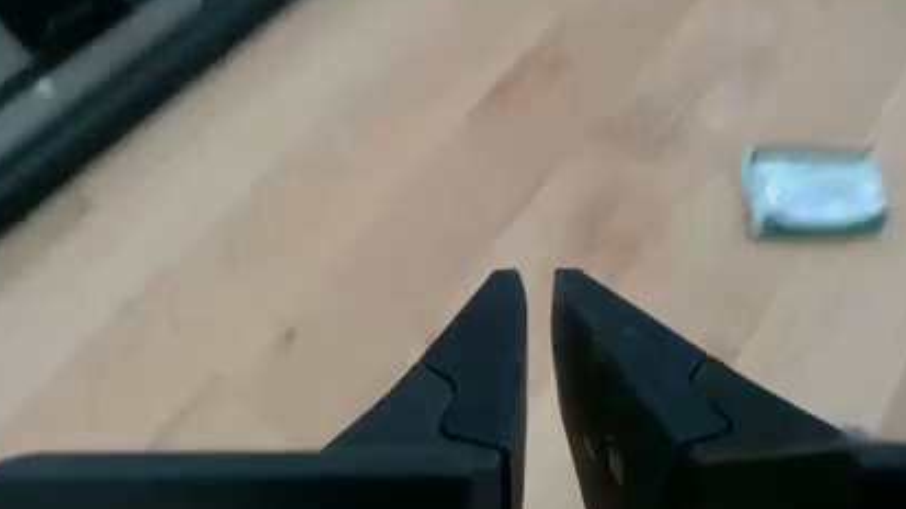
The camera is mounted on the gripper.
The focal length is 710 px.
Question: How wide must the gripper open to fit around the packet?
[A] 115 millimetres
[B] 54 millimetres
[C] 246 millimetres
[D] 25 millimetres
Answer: [B]

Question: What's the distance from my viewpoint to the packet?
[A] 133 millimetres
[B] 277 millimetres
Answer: [B]

